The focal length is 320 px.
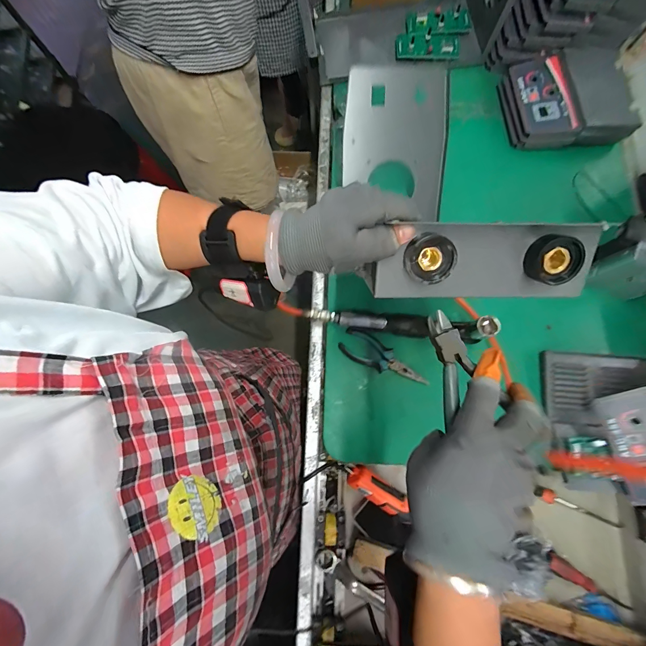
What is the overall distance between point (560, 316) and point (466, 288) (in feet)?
1.455

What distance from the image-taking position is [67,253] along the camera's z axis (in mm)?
226

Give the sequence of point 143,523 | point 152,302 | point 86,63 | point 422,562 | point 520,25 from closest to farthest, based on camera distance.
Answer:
point 143,523 < point 422,562 < point 152,302 < point 520,25 < point 86,63

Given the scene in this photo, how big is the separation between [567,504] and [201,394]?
70.4 centimetres

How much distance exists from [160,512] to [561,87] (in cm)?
92.5

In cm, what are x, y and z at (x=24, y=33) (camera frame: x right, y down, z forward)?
(-117.1, -113.5, 124.4)

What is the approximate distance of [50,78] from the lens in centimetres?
139.7

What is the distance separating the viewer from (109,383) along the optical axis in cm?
19.0

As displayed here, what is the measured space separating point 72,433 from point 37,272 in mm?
108

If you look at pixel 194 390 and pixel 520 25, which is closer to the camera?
pixel 194 390

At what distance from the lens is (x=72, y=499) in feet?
0.539

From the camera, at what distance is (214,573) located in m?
0.190

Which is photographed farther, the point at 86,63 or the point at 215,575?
the point at 86,63

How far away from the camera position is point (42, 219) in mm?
223

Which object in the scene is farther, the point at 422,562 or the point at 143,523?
the point at 422,562

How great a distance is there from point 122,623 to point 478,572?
189 millimetres

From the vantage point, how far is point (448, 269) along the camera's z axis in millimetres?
253

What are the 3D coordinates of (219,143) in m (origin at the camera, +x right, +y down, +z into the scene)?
(-0.224, -0.391, 0.690)

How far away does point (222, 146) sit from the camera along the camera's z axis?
69.5 cm

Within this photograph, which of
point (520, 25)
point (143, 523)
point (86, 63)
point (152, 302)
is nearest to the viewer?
point (143, 523)

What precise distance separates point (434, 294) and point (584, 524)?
63.9cm

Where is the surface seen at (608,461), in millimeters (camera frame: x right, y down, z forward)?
(440, 214, 488)

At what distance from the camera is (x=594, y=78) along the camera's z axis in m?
0.639
